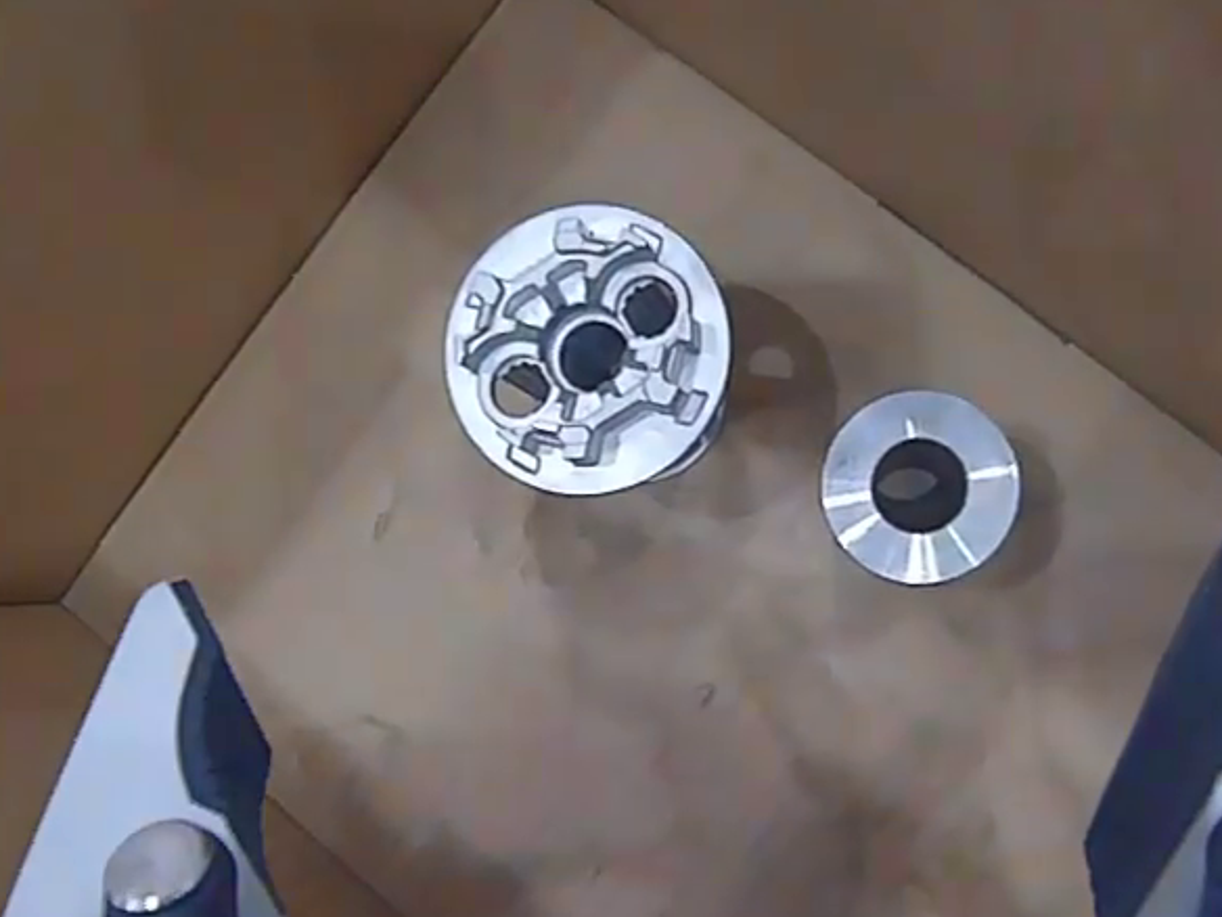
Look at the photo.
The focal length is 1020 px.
### Would a finger opening of 7 centimeters be wide enough for the small metal cylinder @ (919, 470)?
A) No
B) Yes
B)

### left or right: which way must the small metal cylinder shift to be centred horizontally in the frame?
A) right
B) left
B)

